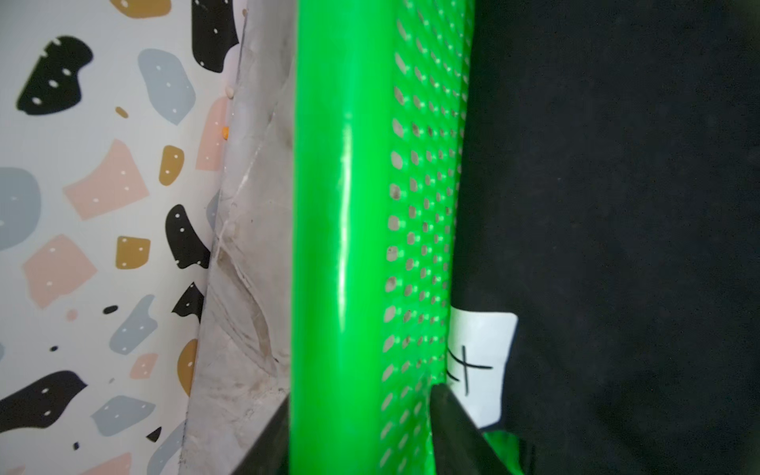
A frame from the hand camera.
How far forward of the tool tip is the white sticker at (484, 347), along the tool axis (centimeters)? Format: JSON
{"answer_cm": 0.9}

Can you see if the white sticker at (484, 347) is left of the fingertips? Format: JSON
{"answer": false}

